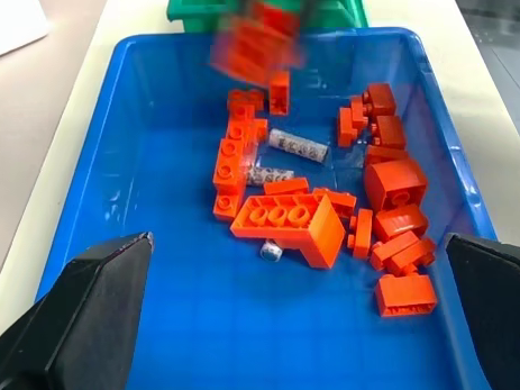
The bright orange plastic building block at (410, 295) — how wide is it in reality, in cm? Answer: 2.2
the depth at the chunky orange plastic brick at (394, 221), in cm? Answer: 26.8
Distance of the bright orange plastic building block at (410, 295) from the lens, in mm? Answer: 247
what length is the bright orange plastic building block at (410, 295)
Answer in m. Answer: 0.032
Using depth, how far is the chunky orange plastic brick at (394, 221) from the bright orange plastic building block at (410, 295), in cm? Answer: 4.6
